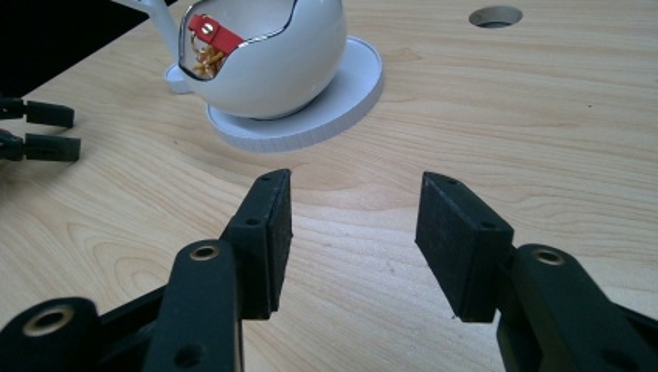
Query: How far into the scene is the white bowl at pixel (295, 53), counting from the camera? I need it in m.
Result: 0.216 meters
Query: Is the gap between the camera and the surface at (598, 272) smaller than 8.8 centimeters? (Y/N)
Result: N
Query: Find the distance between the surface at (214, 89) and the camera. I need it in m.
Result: 0.231 meters
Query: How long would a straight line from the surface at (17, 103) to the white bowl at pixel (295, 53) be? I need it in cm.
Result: 32.3 centimeters
